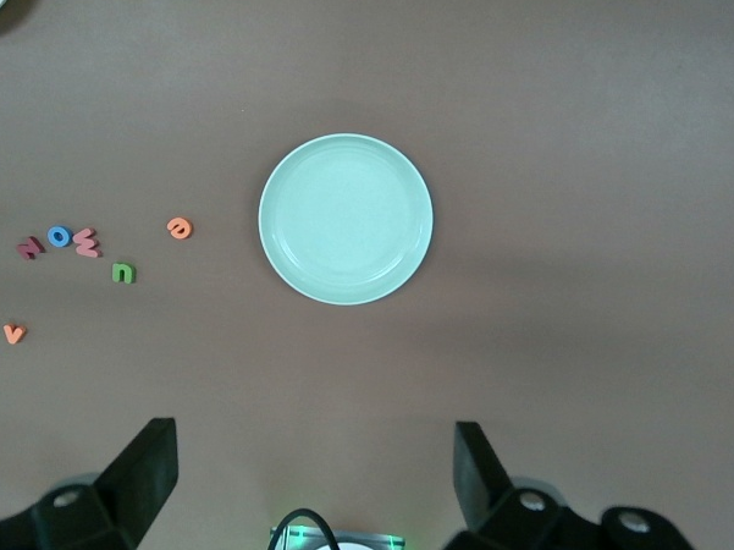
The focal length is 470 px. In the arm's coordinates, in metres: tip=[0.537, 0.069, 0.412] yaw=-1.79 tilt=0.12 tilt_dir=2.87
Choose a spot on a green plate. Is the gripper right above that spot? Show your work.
Green plate: pixel (346, 219)
Spot straight below the gripper: (340, 228)
Offset right in the picture ≈ 0.007 m
Offset up in the picture ≈ 0.011 m
Picture right, in the arm's axes = (cos(yaw), sin(yaw)) = (cos(-1.79), sin(-1.79)) = (-0.217, -0.976)
Picture up, in the arm's axes = (-sin(yaw), cos(yaw)) = (0.976, -0.217)
Move = offset right · picture right + offset up · picture up = 0.007 · (-0.217, -0.976) + 0.011 · (0.976, -0.217) = (0.009, -0.009) m
New position = tip + move = (0.537, 0.069) + (0.009, -0.009) = (0.546, 0.060) m
Distance to move = √(0.009² + (-0.009)²) = 0.013 m
Lined up (within 0.02 m)? 0.013 < 0.02, so yes
